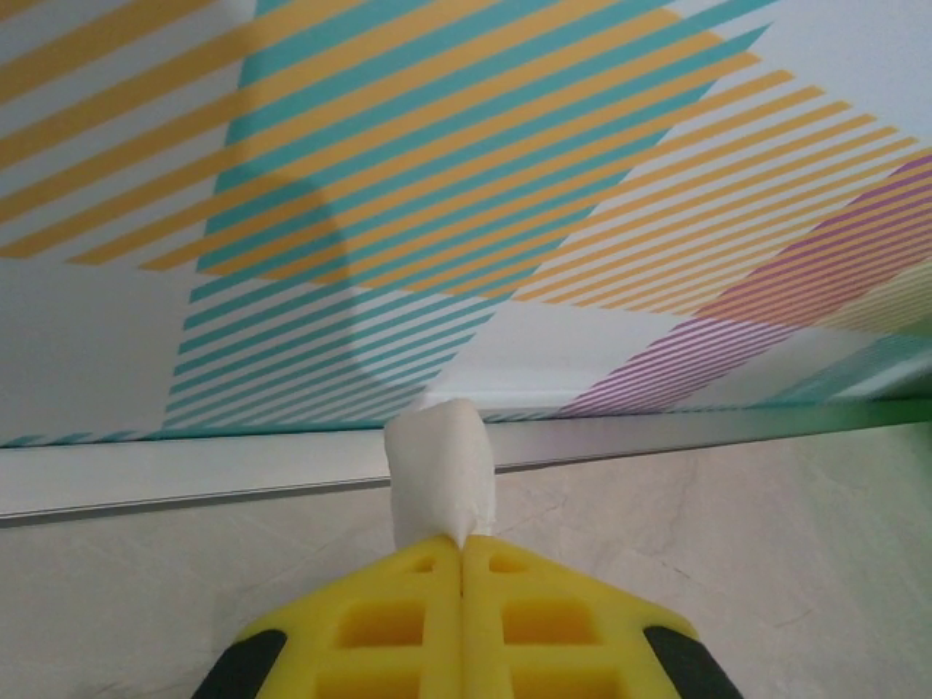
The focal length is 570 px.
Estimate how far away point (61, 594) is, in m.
0.149
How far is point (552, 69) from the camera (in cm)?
10.2
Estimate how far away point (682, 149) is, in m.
0.131
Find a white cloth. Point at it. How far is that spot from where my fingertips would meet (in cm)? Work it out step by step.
Where the fingertips would meet: at (462, 567), depth: about 9.3 cm
White cloth: at (437, 466), depth: about 10.2 cm
Forward = object depth - fingertip depth = 10.2 - 9.3 = 0.9 cm
Right of the fingertips: about -0.4 cm
Down from the fingertips: about -1.5 cm
Total distance = sqrt(forward^2 + right^2 + down^2) = sqrt(0.9^2 + (-0.4)^2 + (-1.5)^2) = 1.8 cm
